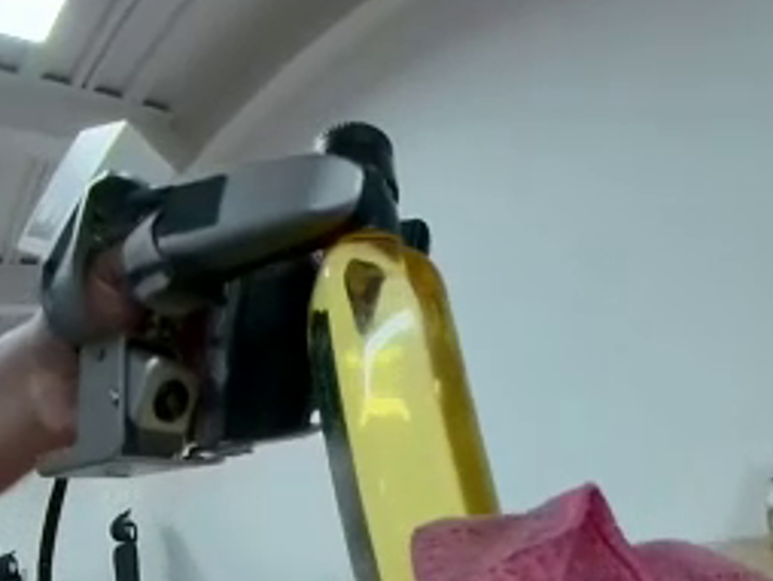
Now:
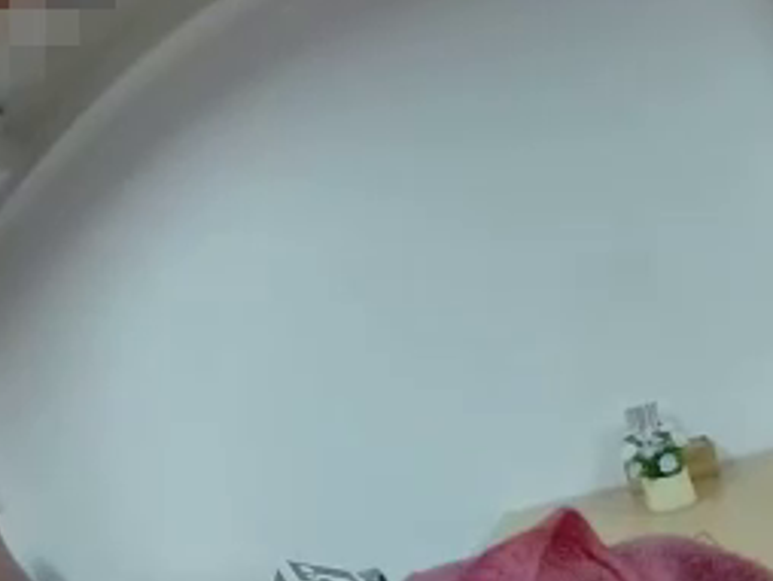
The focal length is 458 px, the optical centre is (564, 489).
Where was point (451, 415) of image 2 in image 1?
[572, 434]
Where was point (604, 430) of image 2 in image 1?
[751, 468]
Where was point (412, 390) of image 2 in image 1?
[532, 403]
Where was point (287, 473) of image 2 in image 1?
hidden
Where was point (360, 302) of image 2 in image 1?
[488, 305]
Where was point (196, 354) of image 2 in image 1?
hidden
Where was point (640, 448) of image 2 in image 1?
out of view
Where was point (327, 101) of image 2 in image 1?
[467, 100]
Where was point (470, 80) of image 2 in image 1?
[614, 74]
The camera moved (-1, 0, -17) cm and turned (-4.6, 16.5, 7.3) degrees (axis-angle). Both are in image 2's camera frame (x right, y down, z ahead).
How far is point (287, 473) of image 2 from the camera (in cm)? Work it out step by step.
In image 1: hidden, so can't triangulate
Depth ≈ 131.0 cm
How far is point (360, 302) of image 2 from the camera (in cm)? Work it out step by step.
In image 1: (488, 305)
Lens distortion: too large to triangulate
Depth ≈ 115.3 cm
